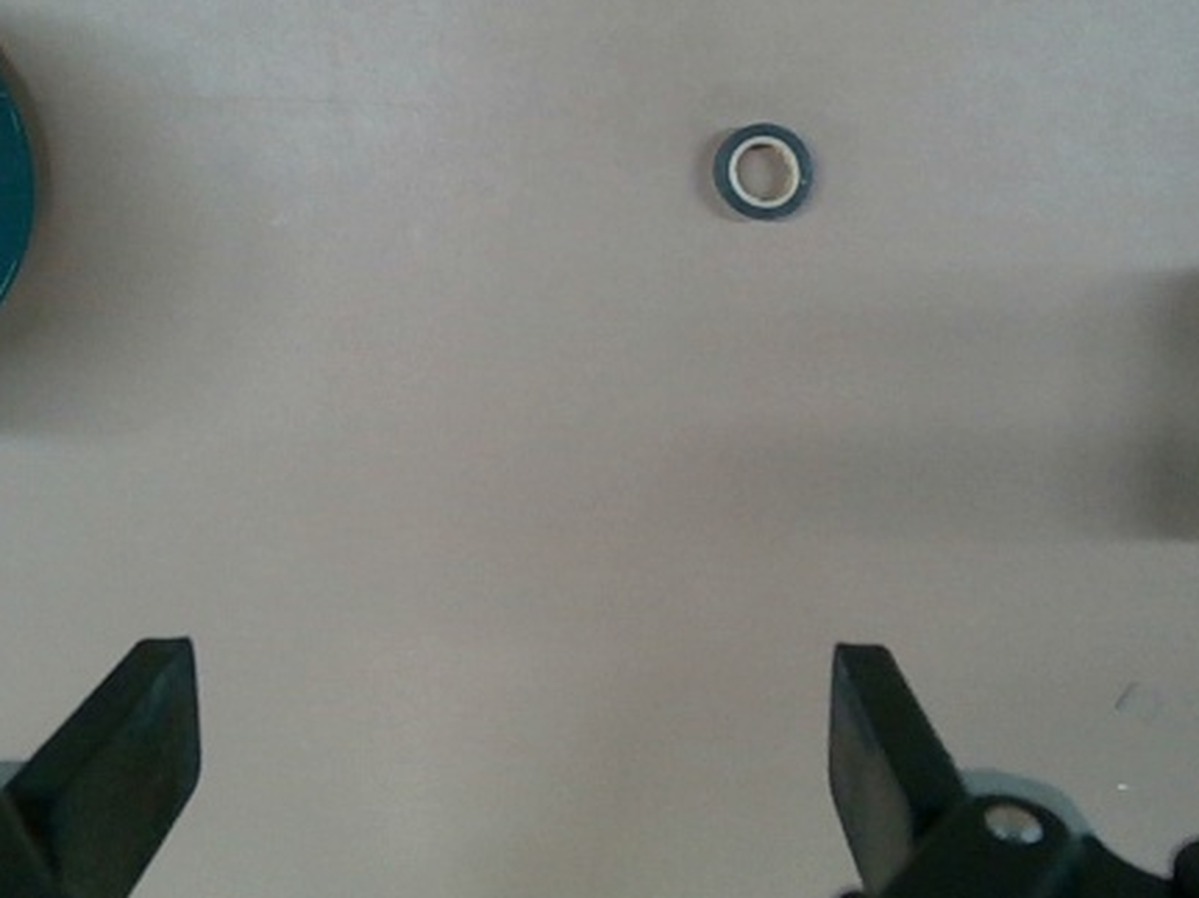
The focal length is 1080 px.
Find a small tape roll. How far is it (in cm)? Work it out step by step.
Position in the image: (749, 140)
Opposite edges: (713, 170), (810, 170)
Size in the image = 810 - 713 = 97 px
Actual size ≈ 5.5 cm
Distance from the camera = focal length × actual size / size in the image = 1080 × 5.5 / 97 = 61.2 cm
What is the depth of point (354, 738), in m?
0.652
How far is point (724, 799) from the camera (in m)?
0.652
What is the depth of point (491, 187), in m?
0.609
